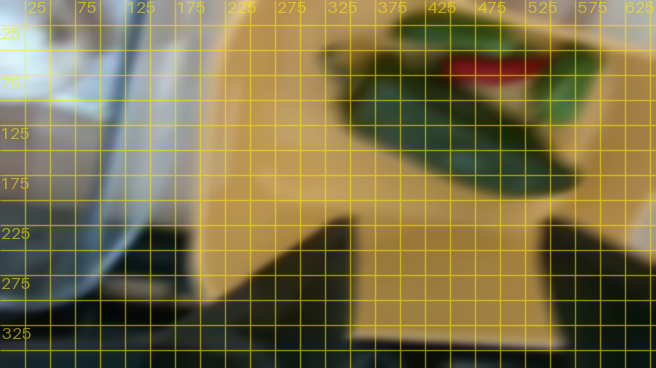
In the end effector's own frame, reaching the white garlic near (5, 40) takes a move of 0.145 metres to the left, 0.036 metres up and 0.071 metres forward.
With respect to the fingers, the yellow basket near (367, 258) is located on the left.
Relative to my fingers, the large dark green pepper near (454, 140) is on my right.
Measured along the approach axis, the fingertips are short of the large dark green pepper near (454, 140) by 0.116 metres.
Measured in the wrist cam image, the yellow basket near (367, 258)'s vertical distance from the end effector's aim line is 0.076 metres down.
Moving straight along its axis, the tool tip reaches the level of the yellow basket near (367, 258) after 0.118 metres.
